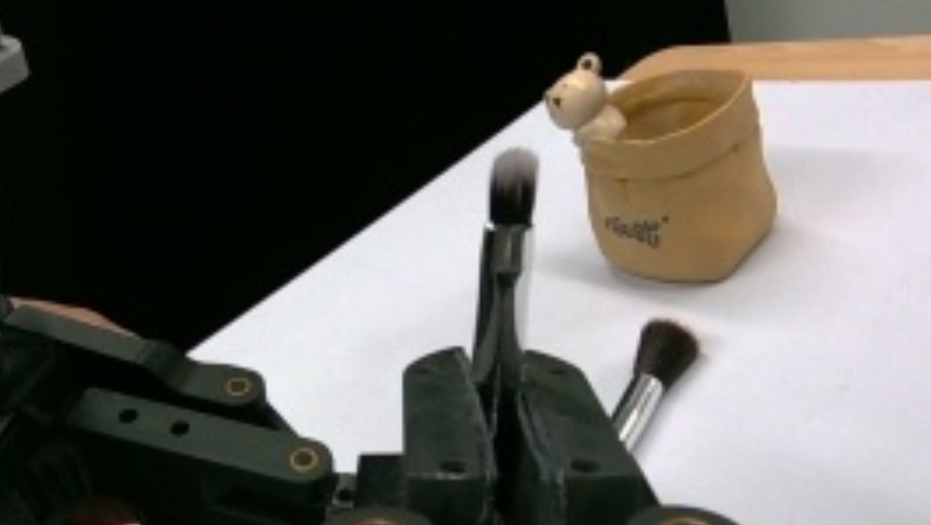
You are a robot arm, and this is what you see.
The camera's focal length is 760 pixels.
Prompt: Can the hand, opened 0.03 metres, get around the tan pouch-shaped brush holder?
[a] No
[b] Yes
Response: [a] No

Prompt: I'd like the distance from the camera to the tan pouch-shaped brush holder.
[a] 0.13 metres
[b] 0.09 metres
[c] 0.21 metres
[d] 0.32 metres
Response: [d] 0.32 metres

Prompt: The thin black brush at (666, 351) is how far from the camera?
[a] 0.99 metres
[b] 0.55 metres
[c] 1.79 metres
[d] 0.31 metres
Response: [d] 0.31 metres

